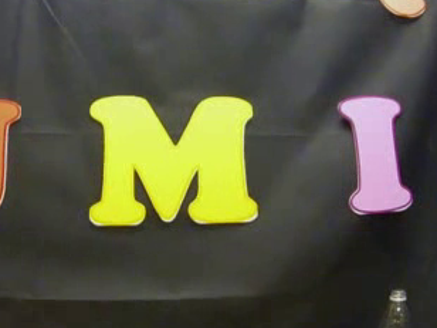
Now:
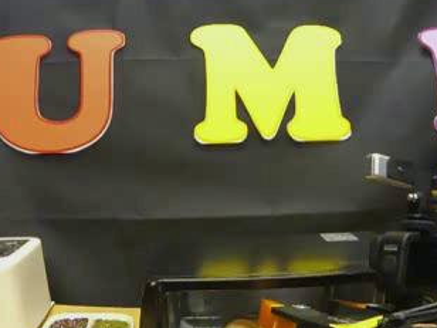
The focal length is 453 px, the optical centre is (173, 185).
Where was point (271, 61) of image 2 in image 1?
[174, 137]
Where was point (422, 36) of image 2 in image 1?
[342, 106]
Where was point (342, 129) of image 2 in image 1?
[248, 211]
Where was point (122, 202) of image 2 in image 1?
[12, 282]
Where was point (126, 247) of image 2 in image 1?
[18, 327]
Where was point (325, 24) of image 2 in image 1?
[236, 95]
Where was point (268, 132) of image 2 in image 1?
[168, 214]
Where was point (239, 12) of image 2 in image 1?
[143, 81]
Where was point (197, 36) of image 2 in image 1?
[97, 108]
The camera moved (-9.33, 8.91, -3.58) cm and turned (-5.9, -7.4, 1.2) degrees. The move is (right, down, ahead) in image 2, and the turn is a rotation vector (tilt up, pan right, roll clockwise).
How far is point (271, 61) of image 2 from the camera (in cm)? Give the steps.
Same point in image 1: (174, 137)
Lens distortion: too large to triangulate
Depth by eye ≈ 88.3 cm
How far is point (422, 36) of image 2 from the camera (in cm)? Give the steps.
Same point in image 1: (342, 106)
Lens distortion: too large to triangulate
Depth by eye ≈ 84.8 cm
